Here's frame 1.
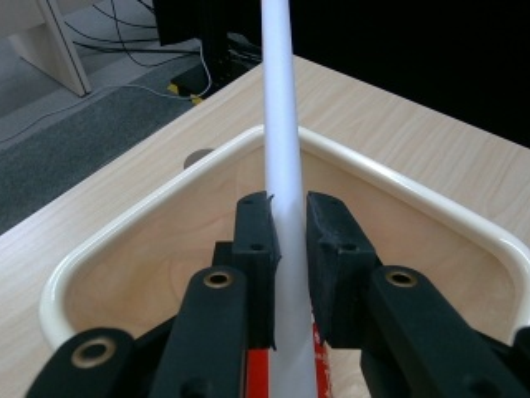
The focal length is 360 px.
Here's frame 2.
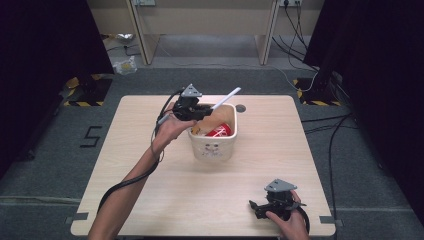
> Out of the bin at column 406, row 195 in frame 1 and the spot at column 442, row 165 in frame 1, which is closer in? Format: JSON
{"answer": "bin at column 406, row 195 in frame 1"}
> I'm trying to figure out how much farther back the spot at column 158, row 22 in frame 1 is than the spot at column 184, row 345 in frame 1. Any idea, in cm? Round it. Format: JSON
{"answer_cm": 143}
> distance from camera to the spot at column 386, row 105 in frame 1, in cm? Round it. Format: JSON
{"answer_cm": 46}
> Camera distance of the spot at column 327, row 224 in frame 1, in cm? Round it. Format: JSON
{"answer_cm": 9}
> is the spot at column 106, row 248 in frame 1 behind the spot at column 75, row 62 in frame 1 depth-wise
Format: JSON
{"answer": false}
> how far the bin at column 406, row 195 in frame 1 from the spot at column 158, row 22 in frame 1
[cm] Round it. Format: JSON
{"answer_cm": 158}
